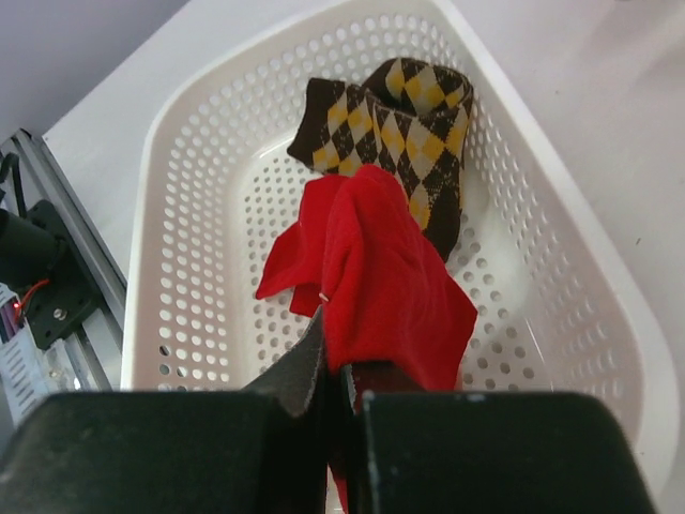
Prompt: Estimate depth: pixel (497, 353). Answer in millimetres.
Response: 237 mm

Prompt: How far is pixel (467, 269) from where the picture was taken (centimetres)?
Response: 26 cm

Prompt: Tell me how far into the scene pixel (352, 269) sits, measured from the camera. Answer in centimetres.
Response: 11 cm

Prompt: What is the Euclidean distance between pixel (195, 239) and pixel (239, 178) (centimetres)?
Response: 9 cm

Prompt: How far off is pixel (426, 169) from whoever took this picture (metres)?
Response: 0.24 m

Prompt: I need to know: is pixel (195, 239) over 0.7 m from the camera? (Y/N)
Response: N

